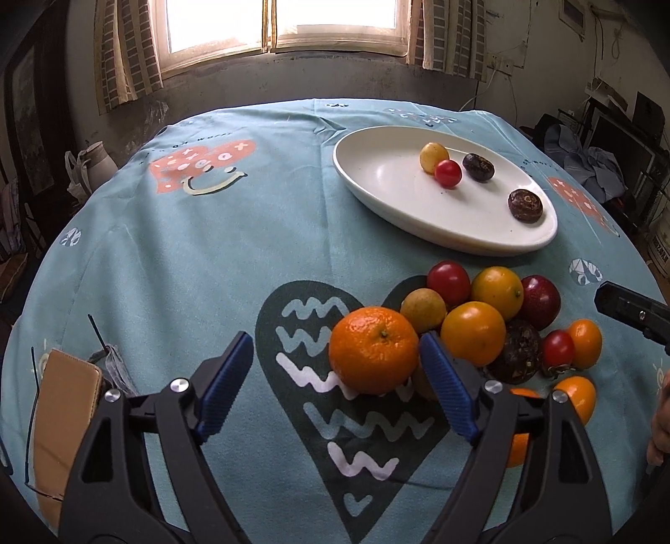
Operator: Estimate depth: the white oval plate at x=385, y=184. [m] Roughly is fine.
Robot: 0.25 m.
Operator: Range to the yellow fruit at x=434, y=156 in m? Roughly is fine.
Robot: 0.26 m.
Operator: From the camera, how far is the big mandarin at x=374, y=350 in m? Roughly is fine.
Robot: 0.11 m.
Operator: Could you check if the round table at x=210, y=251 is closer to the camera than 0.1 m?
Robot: No.
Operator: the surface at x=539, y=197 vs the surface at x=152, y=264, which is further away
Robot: The surface at x=539, y=197.
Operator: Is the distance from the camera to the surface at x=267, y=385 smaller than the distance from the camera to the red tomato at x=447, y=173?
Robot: Yes.
